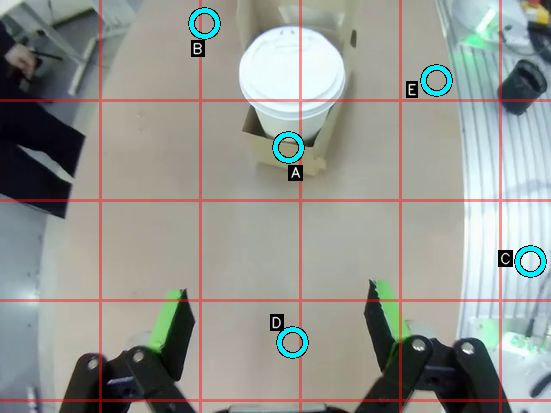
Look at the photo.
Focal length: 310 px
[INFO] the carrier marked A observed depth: 32.2 cm
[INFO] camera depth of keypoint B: 49.2 cm
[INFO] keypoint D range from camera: 36.3 cm
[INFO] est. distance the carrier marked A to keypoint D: 23.3 cm
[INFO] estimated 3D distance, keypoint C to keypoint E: 39.1 cm
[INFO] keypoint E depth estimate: 40.8 cm
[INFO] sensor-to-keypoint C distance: 45.4 cm
